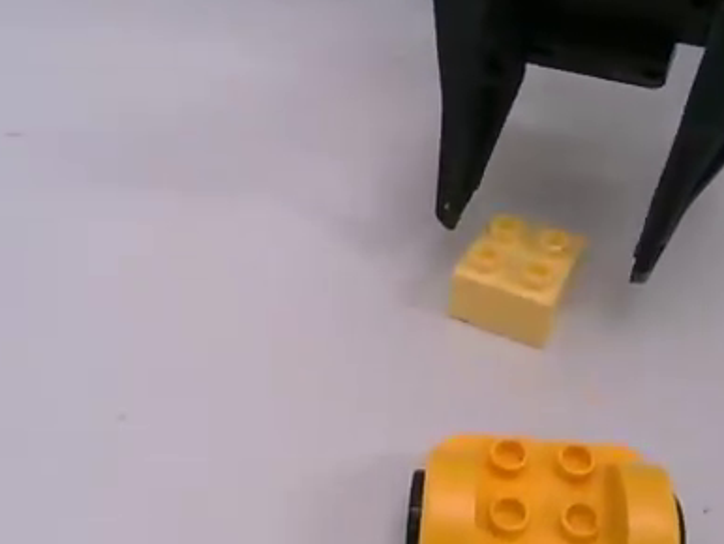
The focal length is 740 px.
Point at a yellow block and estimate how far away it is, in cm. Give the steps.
Position in the image: (512, 274)
Endpoints: (491, 330), (532, 225)
Span in the image = sqrt((532 - 491)^2 + (330 - 225)^2) = 113 px
Real span ≈ 3.7 cm
Distance from the camera = focal length * real span / span in the image = 740 * 3.7 / 113 = 24.2 cm
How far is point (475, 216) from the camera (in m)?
0.27
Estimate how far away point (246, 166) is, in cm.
28.6
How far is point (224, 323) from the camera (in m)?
0.23
